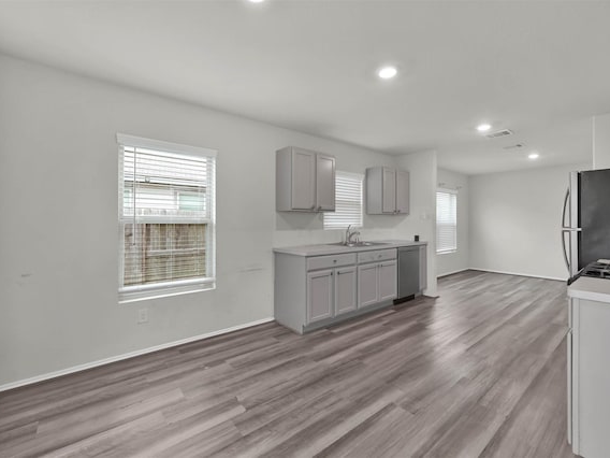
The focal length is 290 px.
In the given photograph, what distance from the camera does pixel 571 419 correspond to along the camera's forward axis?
166 cm

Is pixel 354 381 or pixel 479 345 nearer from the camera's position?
pixel 354 381

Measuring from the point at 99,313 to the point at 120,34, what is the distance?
2.28 m

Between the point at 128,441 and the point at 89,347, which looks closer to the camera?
the point at 128,441

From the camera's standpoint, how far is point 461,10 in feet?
5.89

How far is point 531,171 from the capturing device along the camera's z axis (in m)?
6.97

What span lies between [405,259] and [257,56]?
12.0ft

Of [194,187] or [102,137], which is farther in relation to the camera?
[194,187]

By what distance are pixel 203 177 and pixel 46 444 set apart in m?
2.45

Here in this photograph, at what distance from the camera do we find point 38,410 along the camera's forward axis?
1.97m

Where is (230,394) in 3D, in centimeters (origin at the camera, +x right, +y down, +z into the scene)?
(-57, 126, 219)

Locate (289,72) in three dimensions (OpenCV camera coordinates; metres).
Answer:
(-0.14, -1.36, 2.52)

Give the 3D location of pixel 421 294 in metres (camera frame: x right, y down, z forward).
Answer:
(2.06, 1.15, 5.20)

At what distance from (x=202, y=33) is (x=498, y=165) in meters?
6.75

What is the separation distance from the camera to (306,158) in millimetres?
3774

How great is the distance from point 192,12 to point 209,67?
0.62 metres

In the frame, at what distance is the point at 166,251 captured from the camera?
301 centimetres

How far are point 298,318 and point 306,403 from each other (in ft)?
4.51

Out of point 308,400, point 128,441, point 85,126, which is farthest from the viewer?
point 85,126

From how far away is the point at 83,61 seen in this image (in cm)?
230

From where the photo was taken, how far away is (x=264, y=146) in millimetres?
3738

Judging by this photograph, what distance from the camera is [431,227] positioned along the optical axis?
512 centimetres

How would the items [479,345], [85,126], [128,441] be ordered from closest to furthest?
[128,441], [85,126], [479,345]
